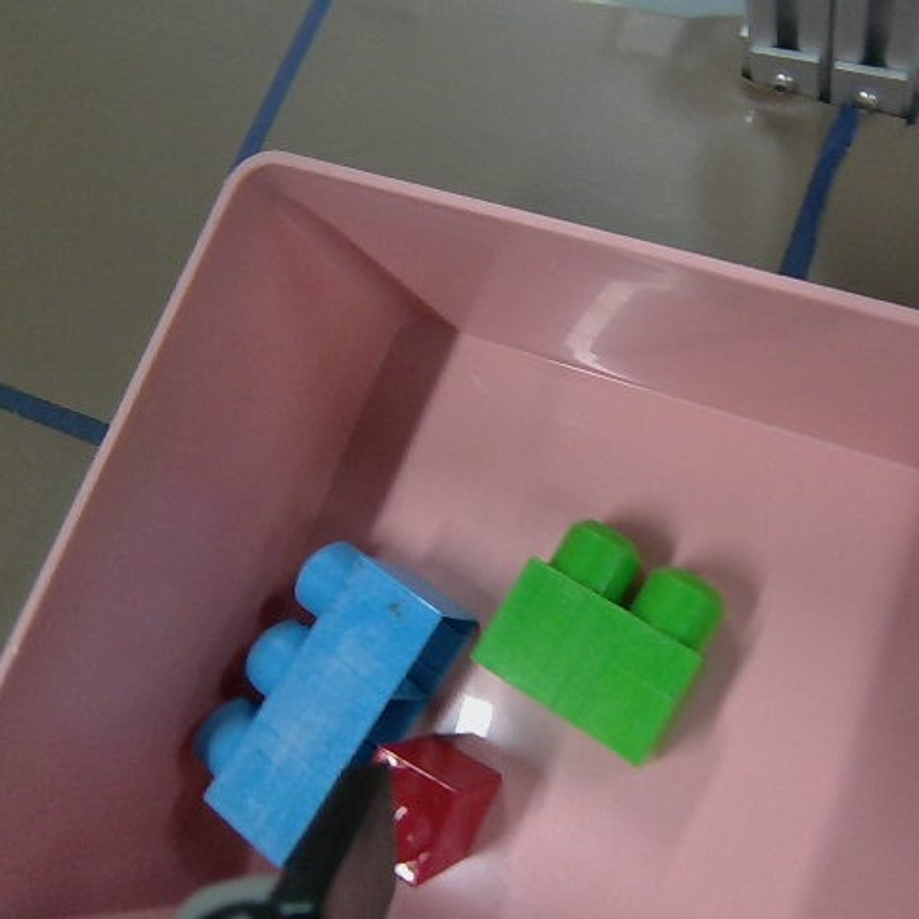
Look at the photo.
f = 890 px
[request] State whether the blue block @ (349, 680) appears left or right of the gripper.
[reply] left
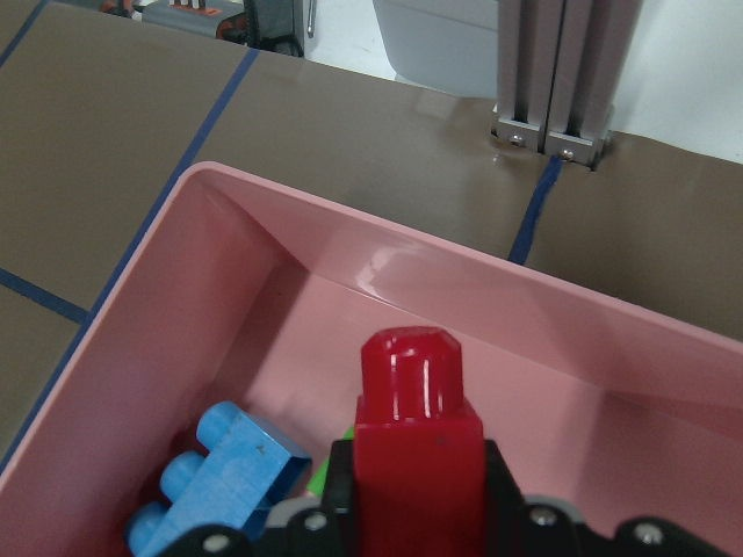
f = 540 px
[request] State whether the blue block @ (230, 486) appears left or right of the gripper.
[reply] left
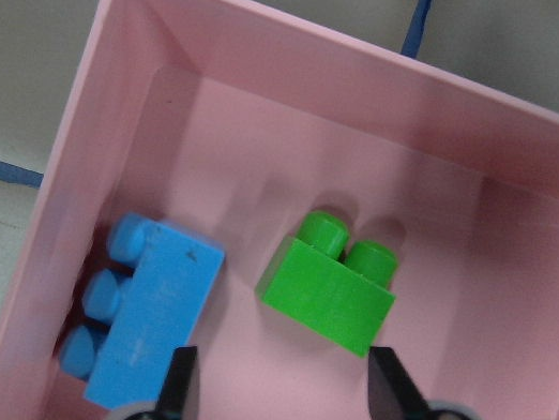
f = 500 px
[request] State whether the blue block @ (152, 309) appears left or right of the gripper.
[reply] left
